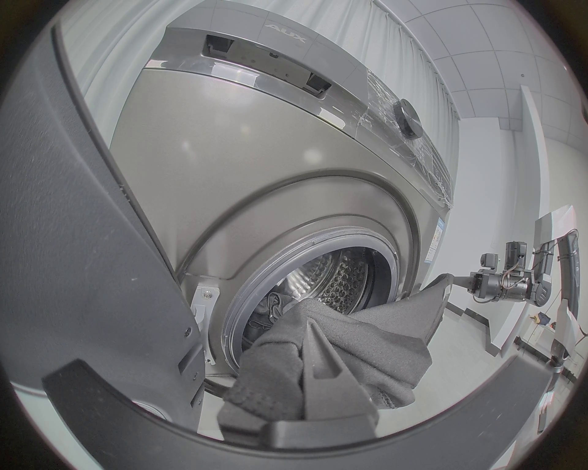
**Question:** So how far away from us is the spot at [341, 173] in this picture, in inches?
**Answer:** The spot at [341, 173] sits about 6.3 in away.

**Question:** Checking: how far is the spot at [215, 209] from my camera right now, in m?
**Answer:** Looks like 0.120 m.

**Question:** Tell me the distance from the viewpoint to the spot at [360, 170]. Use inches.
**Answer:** 6.4 in from the camera.

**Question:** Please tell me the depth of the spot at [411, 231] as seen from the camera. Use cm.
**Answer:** It's 25.2 cm away.

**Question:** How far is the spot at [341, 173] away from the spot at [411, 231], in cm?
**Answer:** It's about 20.0 cm.

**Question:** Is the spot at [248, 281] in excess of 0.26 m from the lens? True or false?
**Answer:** false

